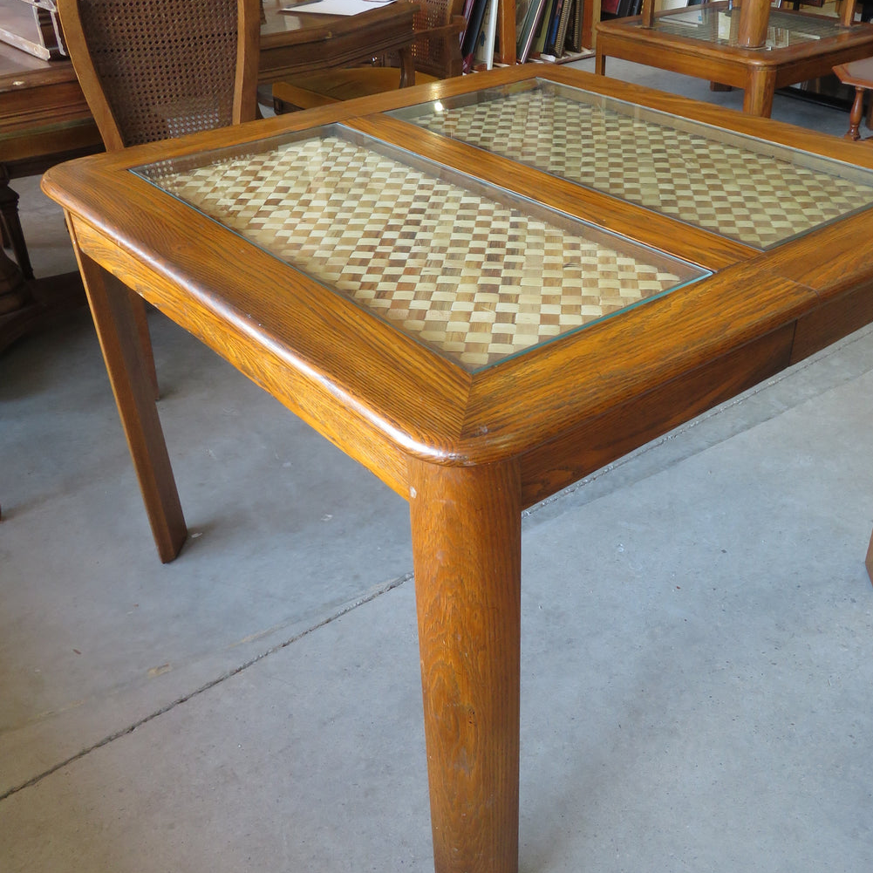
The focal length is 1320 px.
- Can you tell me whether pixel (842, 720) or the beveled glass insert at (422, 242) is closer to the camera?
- The beveled glass insert at (422, 242).
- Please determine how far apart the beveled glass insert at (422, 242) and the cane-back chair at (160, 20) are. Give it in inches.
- 52.6 inches.
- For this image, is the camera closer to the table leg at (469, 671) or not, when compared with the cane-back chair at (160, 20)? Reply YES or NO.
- YES.
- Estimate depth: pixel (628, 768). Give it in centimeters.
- 228.5 centimeters.
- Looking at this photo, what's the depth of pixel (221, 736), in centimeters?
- 233.8 centimeters.
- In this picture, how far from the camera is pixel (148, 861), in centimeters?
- 211.8 centimeters.
